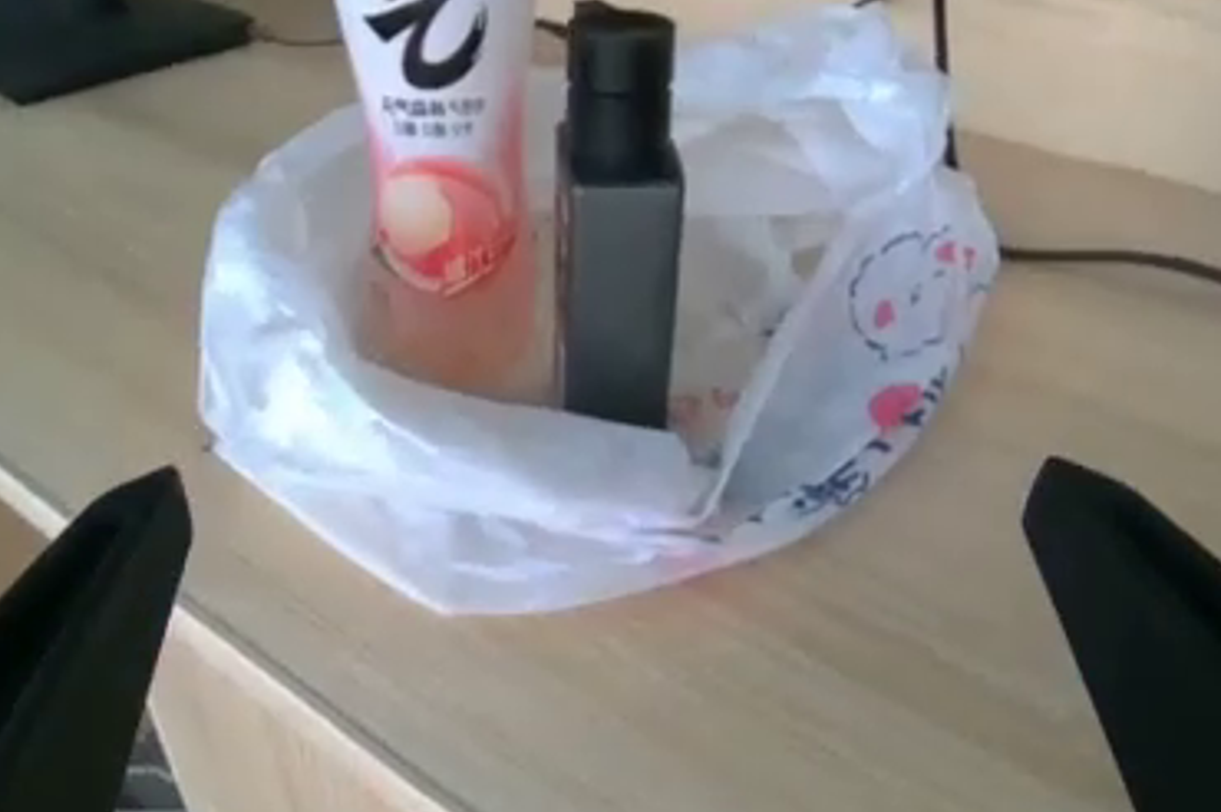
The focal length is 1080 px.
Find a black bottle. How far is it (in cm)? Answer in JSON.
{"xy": [618, 160], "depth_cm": 31.2}
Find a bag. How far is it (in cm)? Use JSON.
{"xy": [516, 509], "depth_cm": 30.5}
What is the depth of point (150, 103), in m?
0.656
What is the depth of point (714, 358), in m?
0.426
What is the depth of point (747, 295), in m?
0.457
